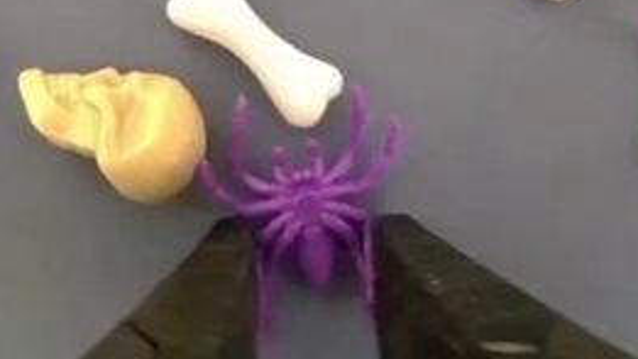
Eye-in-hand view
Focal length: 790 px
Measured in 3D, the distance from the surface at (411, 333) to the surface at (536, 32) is 46 mm.
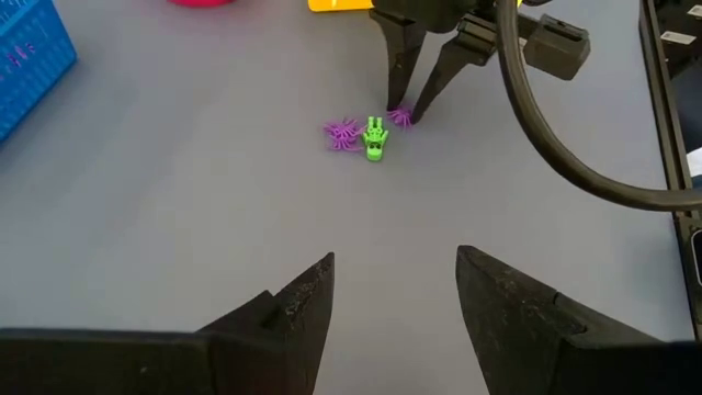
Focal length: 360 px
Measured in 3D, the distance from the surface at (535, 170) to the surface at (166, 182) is 275 mm.
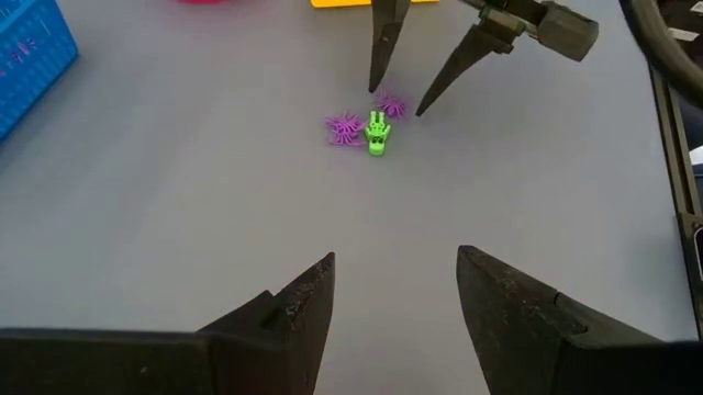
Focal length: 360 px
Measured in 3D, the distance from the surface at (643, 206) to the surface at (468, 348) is 183 mm.
